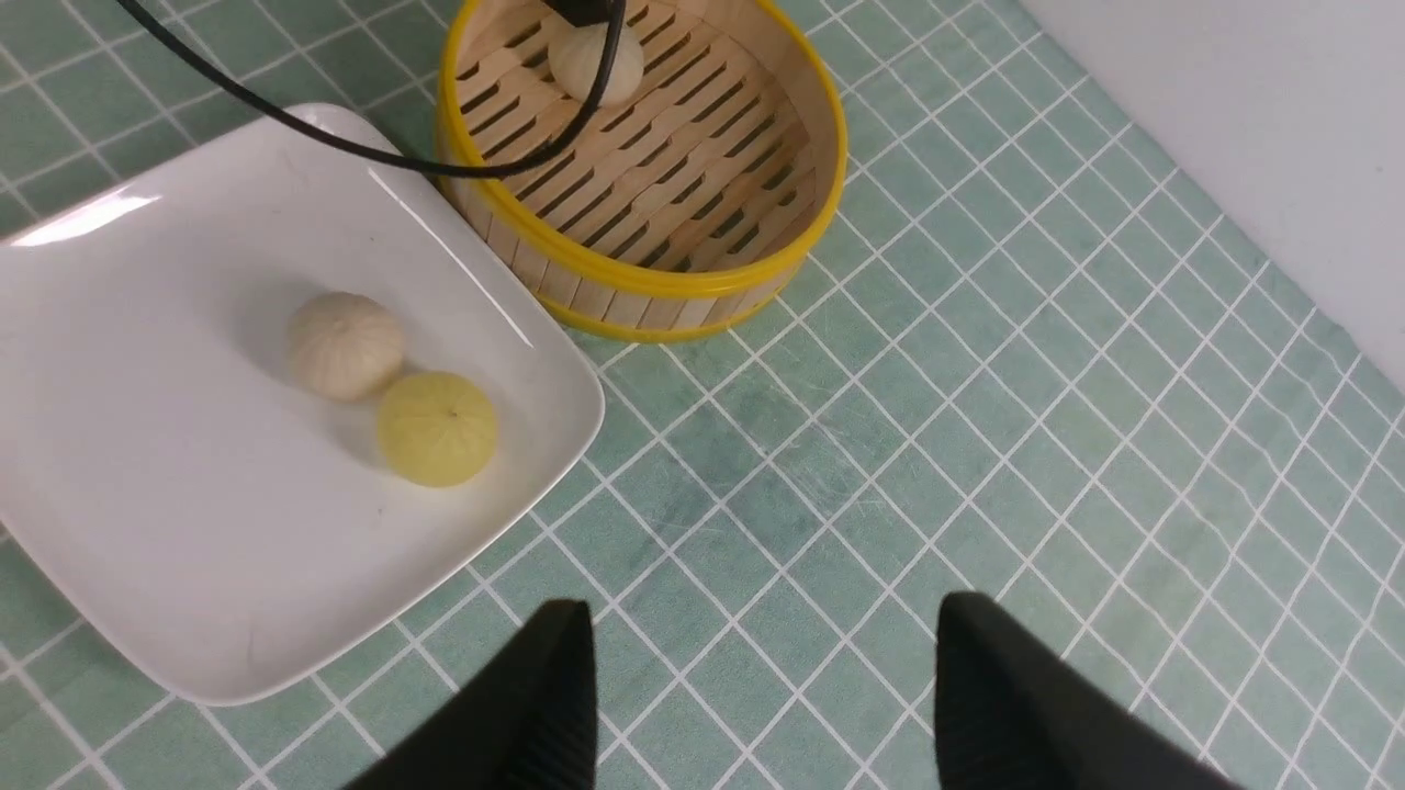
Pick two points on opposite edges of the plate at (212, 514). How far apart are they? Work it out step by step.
Physical size ≈ 24.7 cm
Edge pixels: (41, 567), (454, 213)
Size in the image = sqrt((454 - 41)^2 + (567 - 213)^2) = 544 px
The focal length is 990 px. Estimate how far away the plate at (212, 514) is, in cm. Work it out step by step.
Distance from the camera = focal length * physical size / size in the image = 990 * 24.7 / 544 = 45.0 cm
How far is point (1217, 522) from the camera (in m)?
0.635
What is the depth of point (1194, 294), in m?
0.713
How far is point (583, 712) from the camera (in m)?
0.109
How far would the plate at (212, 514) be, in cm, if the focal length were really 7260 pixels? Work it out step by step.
Distance from the camera = focal length * physical size / size in the image = 7260 * 24.7 / 544 = 329.6 cm
